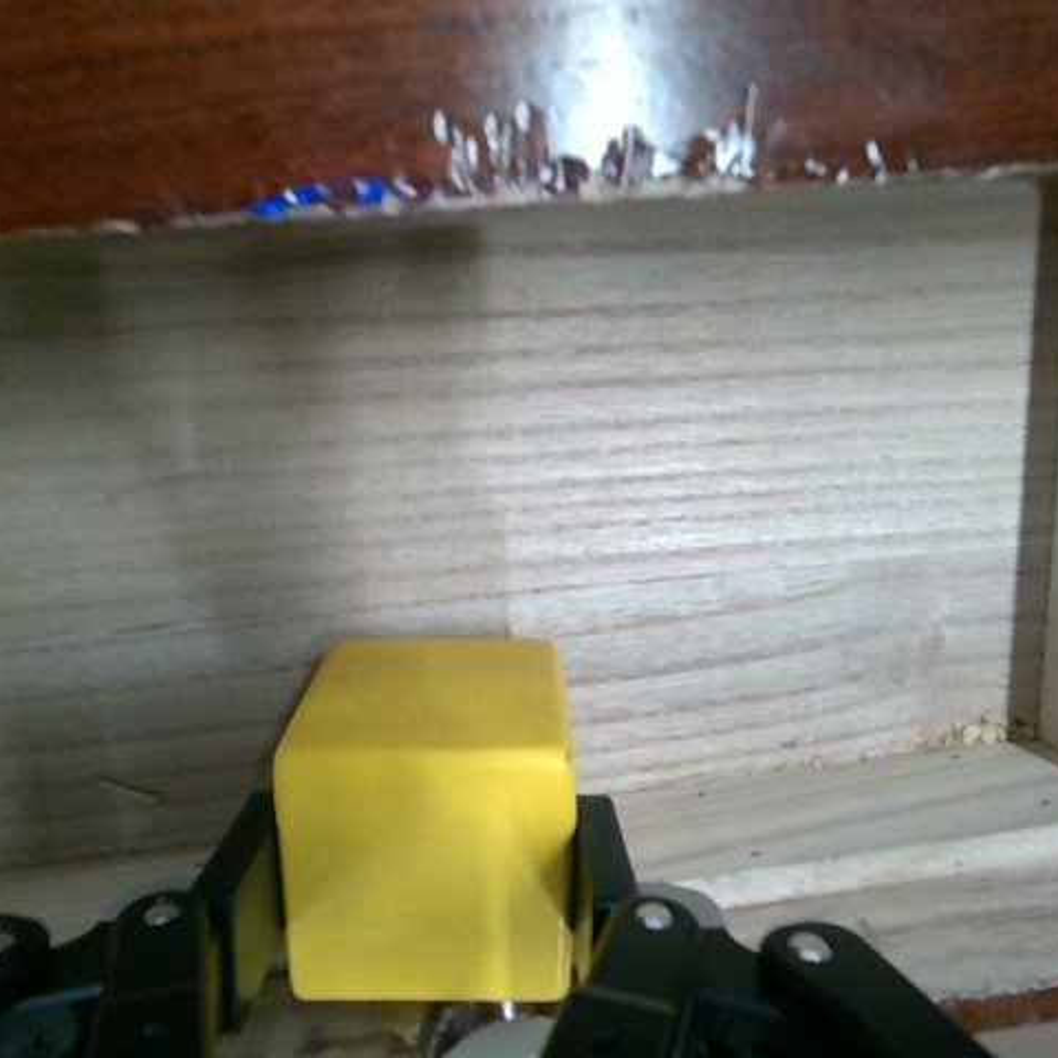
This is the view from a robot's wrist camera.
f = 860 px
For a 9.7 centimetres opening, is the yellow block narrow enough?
yes
